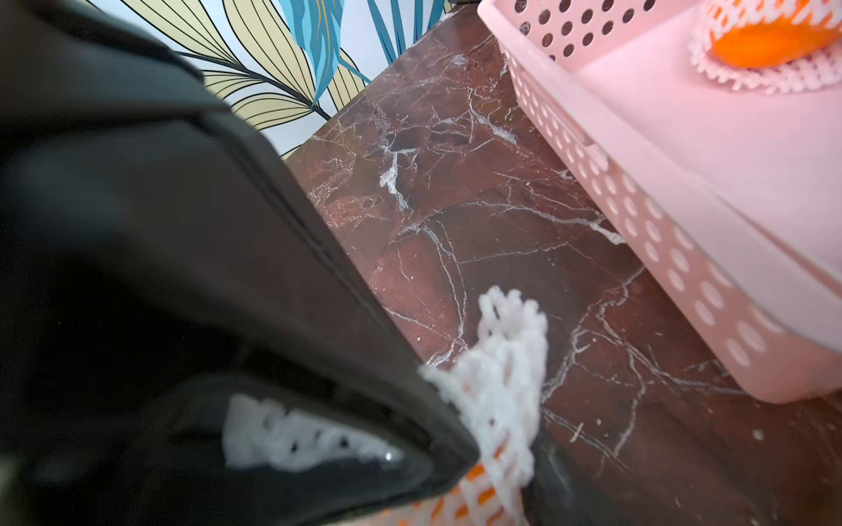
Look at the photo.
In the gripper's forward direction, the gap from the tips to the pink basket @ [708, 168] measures 10.1 cm.
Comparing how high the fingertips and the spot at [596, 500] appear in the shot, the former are higher.
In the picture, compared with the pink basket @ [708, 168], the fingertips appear lower.
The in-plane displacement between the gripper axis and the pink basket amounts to 15.8 cm to the right and 5.7 cm up.
